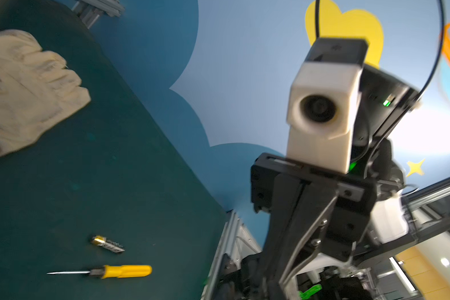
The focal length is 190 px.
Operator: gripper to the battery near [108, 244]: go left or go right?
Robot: left
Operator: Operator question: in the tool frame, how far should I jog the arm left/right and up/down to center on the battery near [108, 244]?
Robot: left by 23.6 centimetres, then down by 14.8 centimetres
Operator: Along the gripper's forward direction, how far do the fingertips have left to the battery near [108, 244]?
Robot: 17.0 centimetres
